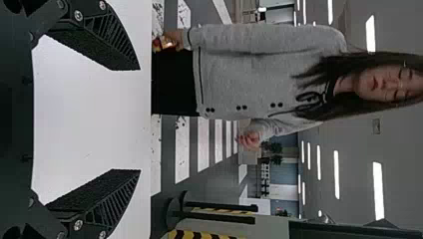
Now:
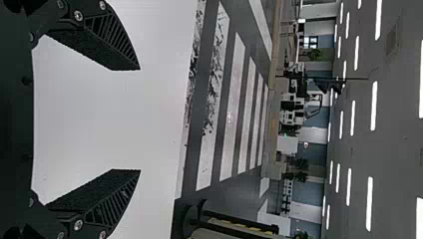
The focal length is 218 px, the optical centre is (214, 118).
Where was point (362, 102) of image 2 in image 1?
hidden
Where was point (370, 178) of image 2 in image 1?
[336, 152]
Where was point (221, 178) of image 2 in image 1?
[200, 169]
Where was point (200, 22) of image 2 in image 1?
[160, 15]
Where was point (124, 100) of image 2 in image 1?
[89, 90]
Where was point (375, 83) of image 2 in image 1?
hidden
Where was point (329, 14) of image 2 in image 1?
[288, 1]
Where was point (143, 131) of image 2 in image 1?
[112, 119]
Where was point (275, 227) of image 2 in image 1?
[255, 206]
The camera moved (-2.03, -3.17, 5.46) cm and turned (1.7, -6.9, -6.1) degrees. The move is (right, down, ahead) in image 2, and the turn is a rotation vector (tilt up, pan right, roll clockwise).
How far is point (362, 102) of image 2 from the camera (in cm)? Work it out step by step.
In image 1: hidden, so can't triangulate
Depth by eye ≈ 650.4 cm
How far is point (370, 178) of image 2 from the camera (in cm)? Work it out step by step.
In image 1: (336, 152)
Lens distortion: small
Without the rotation = (336, 152) rotated by (-1.7, 6.9, 6.1) degrees = (369, 177)
Shift in x = 369 − 370 = -1 px, too small to triangulate
Depth by eye ≈ 520.0 cm
